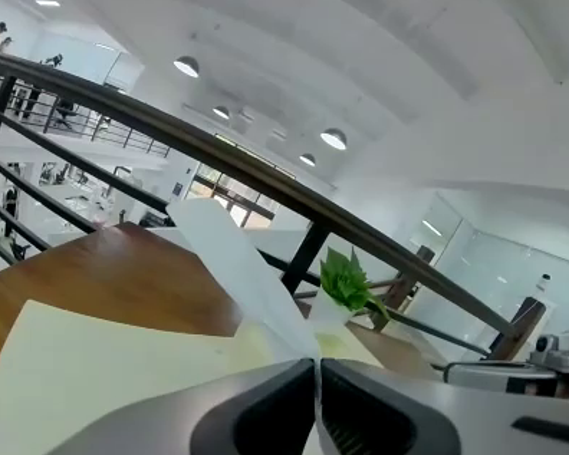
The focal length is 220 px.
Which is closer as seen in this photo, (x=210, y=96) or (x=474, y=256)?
(x=474, y=256)

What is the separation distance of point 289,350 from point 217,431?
6.4cm

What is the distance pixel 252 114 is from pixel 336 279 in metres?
6.194

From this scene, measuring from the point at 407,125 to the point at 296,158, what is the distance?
315.7 centimetres

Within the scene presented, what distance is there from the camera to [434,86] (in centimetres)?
254.7

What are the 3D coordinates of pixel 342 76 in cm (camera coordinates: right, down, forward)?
(94.0, -270.9, 344.8)

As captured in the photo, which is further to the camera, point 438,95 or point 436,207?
point 436,207

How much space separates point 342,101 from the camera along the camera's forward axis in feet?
13.141

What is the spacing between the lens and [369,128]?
13.880 ft

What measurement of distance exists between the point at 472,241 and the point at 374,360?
4578mm

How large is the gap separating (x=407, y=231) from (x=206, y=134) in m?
3.447

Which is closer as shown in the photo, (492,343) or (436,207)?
(492,343)

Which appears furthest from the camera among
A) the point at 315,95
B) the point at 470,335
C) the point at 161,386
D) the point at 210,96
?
the point at 210,96

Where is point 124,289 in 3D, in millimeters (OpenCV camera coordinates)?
(-264, 92, 312)

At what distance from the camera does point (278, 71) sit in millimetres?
4105

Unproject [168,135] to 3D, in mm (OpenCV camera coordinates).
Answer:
(-305, -245, 541)

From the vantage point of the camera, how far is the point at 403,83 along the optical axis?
9.416 ft

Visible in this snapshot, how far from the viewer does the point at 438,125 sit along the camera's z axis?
2.867m

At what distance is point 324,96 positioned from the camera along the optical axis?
13.740 feet

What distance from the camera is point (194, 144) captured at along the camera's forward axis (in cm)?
54.7

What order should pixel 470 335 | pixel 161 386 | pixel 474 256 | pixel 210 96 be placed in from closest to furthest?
pixel 161 386
pixel 470 335
pixel 474 256
pixel 210 96

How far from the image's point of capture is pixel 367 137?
14.878 ft

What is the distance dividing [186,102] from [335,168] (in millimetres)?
4339
